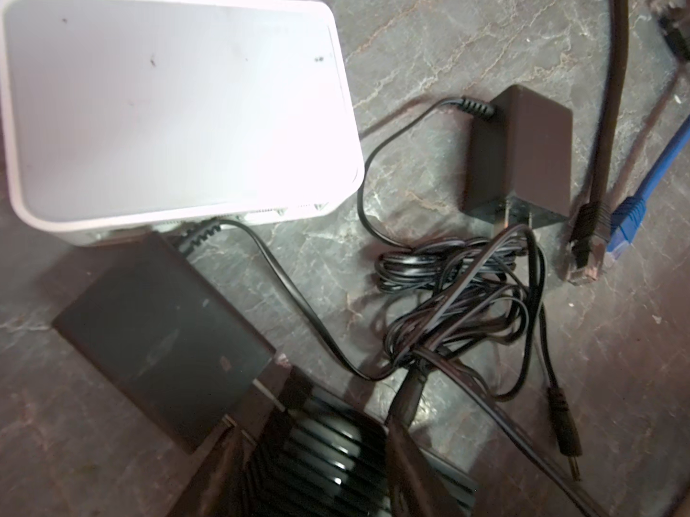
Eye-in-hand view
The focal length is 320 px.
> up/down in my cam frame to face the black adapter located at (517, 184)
up
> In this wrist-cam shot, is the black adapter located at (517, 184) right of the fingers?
yes
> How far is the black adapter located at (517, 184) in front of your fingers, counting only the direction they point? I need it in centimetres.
6.6 cm
